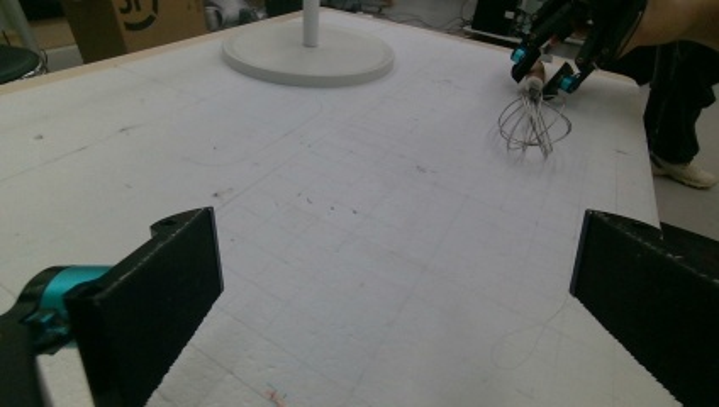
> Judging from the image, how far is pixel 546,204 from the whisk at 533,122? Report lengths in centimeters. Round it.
approx. 14 centimeters
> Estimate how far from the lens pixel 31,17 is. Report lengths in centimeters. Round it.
approx. 190 centimeters
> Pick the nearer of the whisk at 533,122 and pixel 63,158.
pixel 63,158
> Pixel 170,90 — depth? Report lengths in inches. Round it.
approx. 14 inches
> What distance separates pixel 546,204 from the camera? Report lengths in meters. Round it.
approx. 0.26 meters
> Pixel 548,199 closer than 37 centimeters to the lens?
yes
